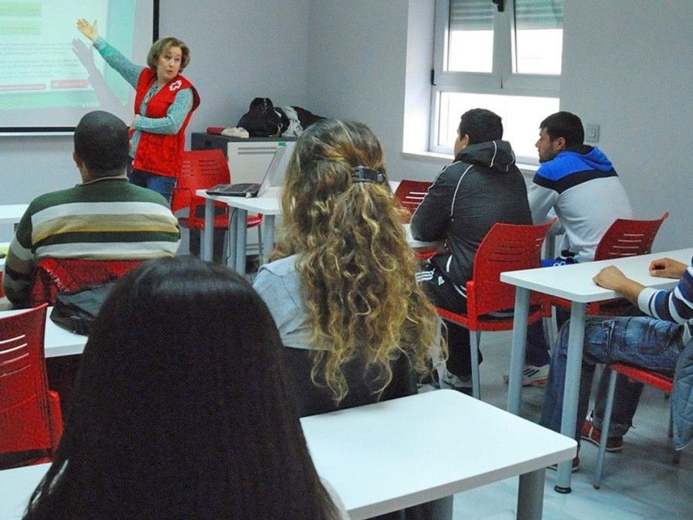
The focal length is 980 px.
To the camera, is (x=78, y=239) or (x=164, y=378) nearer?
(x=164, y=378)

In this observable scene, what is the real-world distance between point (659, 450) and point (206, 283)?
3335 millimetres

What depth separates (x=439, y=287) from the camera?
414 cm

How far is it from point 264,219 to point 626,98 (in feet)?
6.74

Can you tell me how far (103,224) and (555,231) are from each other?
2838 mm

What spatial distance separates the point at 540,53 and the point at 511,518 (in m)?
3.74

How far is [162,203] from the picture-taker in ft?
9.50

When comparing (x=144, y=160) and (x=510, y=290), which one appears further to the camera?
(x=144, y=160)

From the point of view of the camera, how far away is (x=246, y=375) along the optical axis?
84cm

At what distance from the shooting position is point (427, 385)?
4390 millimetres

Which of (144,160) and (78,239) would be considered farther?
(144,160)

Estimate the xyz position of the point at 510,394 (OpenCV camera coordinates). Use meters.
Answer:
(0.61, 0.50, 3.70)

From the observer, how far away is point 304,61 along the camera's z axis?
768 centimetres

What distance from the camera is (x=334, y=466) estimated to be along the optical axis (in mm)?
1715

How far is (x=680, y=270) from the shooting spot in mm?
3595

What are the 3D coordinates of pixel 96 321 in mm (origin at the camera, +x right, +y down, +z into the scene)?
(-218, 53, 850)

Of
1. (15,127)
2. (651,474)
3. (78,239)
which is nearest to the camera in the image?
(78,239)

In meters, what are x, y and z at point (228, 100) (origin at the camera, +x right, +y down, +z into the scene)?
(-0.88, -1.19, 7.28)

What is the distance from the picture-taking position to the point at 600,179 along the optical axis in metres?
4.39

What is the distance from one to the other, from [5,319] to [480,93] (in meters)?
4.85

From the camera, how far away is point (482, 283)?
155 inches

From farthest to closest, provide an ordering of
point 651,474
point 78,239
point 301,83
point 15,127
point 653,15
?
point 301,83, point 15,127, point 653,15, point 651,474, point 78,239

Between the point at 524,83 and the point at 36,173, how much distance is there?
10.7 ft
